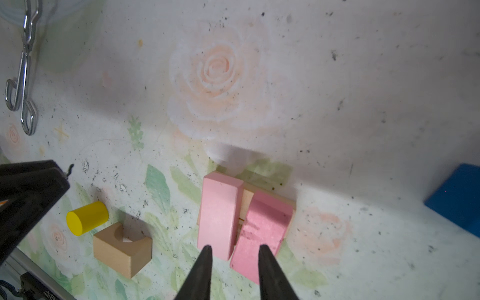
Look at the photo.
If a tracker's offset is estimated x minus true x (rightward positive), and it put the estimate on the yellow cylinder located at 89,217 when the truth was the pink brick located at 222,193, is the offset negative or positive?
A. negative B. positive
A
If someone wrongly assumed the yellow cylinder located at 89,217 and the pink brick located at 222,193 were equally far from the camera, would they overestimate or underestimate how big the pink brick located at 222,193 is compared with the yellow cylinder located at 89,217?
A. overestimate B. underestimate
A
If the yellow cylinder located at 89,217 were in the middle of the frame, which direction, right or left, would the camera turn to put the pink brick located at 222,193 there instead?
A. right B. left
A
